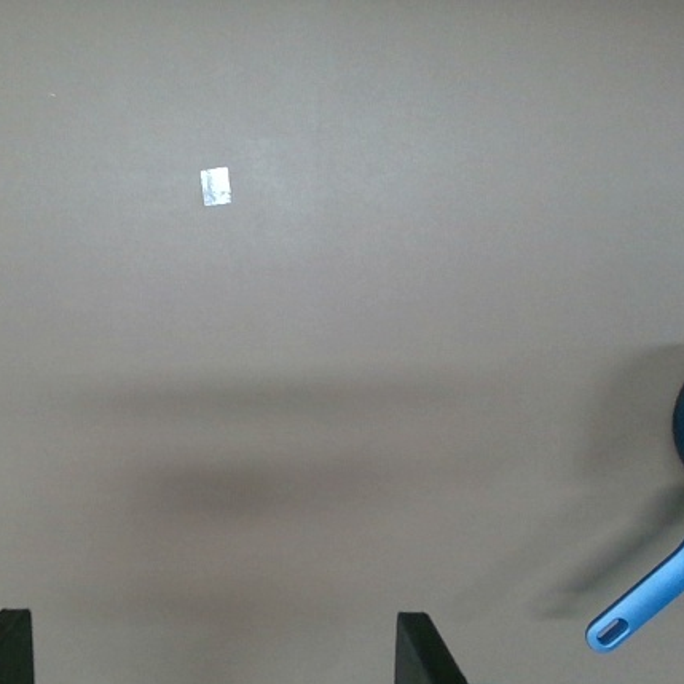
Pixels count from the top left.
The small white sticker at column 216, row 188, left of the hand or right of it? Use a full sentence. To line up with the small white sticker at column 216, row 188, the gripper must shift left.
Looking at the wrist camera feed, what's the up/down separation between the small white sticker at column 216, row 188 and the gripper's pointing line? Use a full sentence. From the hand camera's perspective, the small white sticker at column 216, row 188 is offset from the gripper centerline by 204 millimetres up.
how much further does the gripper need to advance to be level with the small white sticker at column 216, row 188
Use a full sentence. Along the tool axis, the small white sticker at column 216, row 188 sits beyond the tool tip by 395 millimetres.
